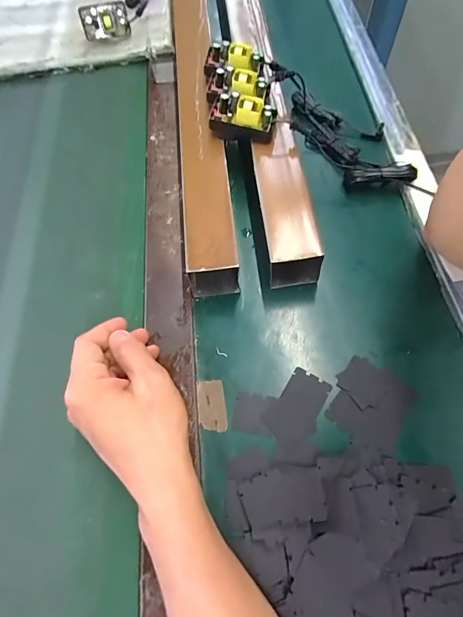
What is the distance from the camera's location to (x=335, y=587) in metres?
0.245

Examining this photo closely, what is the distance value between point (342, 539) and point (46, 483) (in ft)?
0.778

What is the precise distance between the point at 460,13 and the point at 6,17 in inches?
32.42

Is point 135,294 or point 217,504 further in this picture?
point 135,294

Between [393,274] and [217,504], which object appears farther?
[393,274]

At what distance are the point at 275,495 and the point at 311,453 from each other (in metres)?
0.045

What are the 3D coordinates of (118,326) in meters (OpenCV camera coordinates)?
(-0.101, 0.016, 0.314)

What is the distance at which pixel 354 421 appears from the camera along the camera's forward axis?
1.001 feet

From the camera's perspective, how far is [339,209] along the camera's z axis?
1.369 feet

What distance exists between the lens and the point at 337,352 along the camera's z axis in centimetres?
33.5

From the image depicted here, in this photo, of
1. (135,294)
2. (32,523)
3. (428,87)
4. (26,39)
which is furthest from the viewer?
(428,87)

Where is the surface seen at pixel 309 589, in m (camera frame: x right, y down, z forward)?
(0.055, 0.198, 0.247)

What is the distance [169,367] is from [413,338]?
0.234 meters

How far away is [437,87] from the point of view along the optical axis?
2.811ft

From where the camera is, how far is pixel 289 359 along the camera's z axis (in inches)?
13.24

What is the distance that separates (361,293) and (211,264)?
16.0 centimetres

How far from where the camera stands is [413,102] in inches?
35.88

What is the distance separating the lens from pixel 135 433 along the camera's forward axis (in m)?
0.243

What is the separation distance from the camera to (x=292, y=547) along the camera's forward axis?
10.23 inches

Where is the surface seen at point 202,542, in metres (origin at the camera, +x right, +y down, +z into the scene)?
(-0.018, 0.143, 0.214)

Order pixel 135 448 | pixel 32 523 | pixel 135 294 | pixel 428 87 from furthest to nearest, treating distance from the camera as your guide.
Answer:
1. pixel 428 87
2. pixel 135 294
3. pixel 32 523
4. pixel 135 448

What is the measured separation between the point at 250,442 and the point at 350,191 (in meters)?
0.311

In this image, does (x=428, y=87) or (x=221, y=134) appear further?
(x=428, y=87)
